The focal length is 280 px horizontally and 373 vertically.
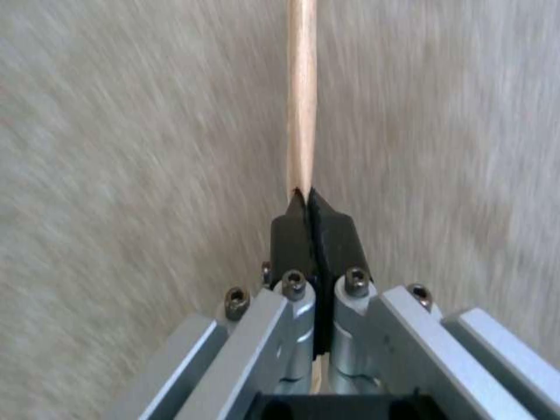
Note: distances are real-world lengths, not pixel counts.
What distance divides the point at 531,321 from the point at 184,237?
181 millimetres

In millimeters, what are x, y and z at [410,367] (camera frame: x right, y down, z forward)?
(32, 29, 69)

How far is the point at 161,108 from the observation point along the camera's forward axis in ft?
0.62

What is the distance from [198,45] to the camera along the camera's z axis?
7.71 inches

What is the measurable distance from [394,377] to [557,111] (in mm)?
160

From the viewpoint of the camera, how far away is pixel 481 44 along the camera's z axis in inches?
6.56

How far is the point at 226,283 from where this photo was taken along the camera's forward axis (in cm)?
15.6

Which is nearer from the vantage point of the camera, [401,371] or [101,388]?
[401,371]

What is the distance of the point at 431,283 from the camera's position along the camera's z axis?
0.465 feet

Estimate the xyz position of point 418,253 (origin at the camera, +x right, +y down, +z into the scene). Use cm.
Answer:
(7.2, 1.7, 14.6)

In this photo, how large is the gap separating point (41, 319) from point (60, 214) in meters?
0.05

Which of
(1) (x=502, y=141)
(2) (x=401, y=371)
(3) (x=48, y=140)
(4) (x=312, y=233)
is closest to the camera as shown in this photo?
(2) (x=401, y=371)

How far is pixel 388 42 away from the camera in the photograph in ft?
0.57

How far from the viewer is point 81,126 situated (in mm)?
194

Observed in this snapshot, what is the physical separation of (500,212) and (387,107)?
0.07 m

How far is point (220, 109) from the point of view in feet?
0.59

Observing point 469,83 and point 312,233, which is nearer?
point 312,233

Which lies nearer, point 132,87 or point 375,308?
point 375,308

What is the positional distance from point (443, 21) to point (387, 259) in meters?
0.12

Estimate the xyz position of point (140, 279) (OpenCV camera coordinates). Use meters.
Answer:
(-0.081, 0.031, 0.163)

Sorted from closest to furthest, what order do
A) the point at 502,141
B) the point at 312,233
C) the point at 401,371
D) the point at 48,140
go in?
the point at 401,371 < the point at 312,233 < the point at 502,141 < the point at 48,140

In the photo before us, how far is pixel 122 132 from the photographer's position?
18.8 centimetres

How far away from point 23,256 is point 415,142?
245 millimetres
